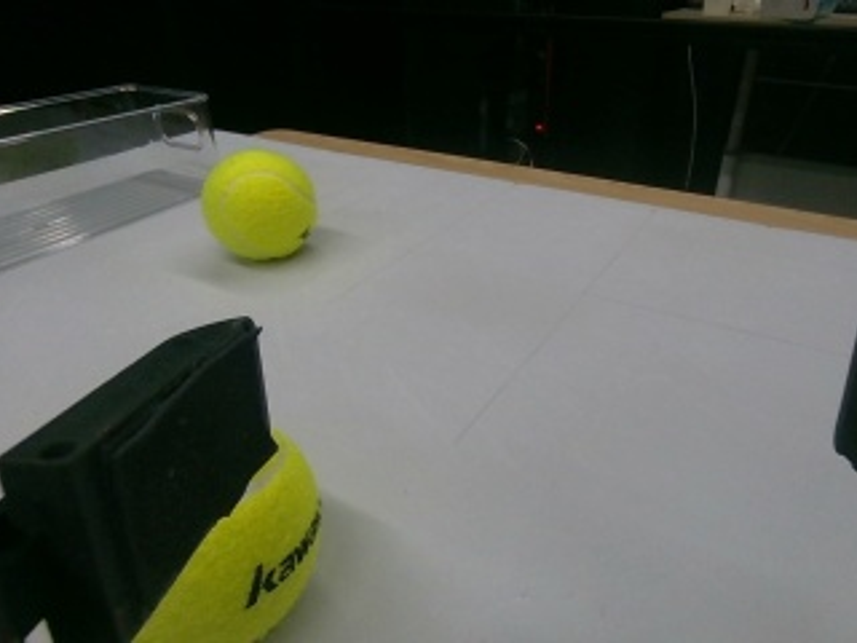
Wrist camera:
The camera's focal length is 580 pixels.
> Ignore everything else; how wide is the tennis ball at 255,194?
Approx. 6.2 cm.
